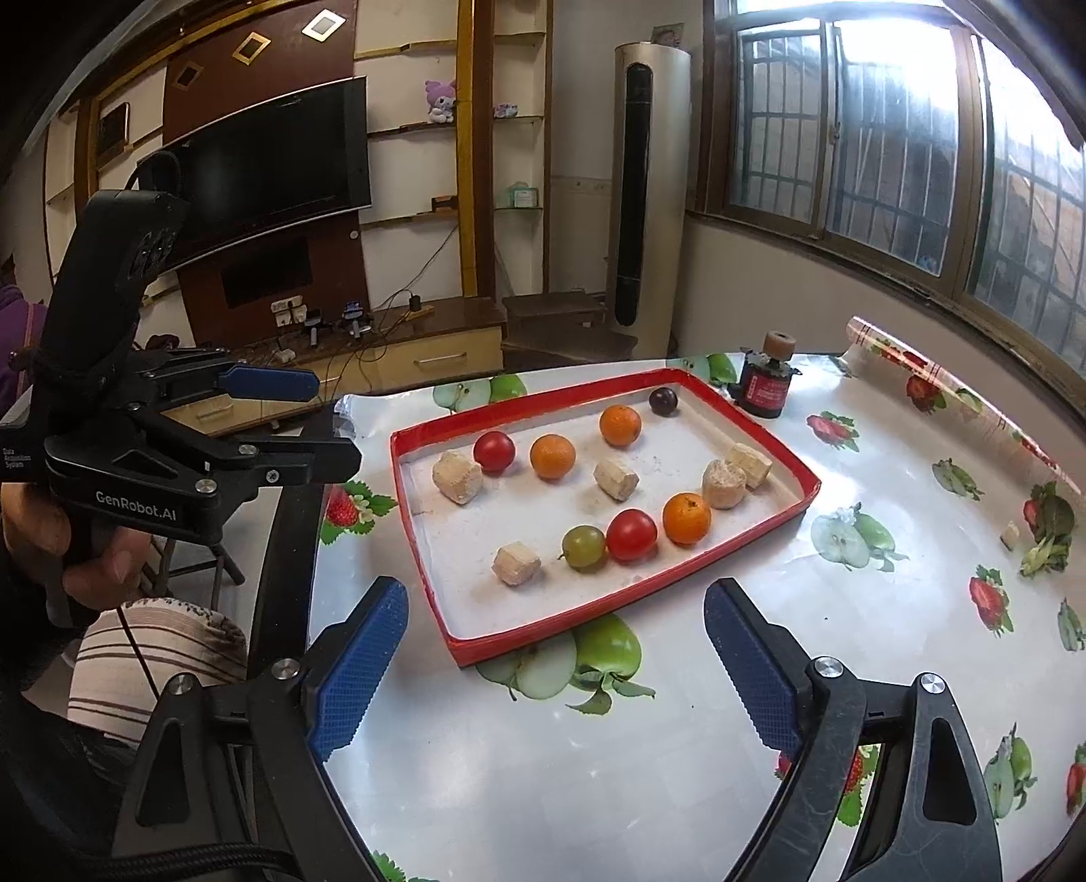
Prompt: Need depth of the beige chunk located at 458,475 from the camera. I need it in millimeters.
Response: 291

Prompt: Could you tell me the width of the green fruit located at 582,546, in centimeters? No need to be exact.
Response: 3

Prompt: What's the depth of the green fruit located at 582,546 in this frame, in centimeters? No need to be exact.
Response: 25

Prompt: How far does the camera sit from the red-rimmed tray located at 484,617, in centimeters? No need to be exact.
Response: 23

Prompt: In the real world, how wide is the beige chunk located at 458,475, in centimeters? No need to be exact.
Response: 4

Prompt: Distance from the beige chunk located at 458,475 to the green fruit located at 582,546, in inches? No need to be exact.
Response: 4

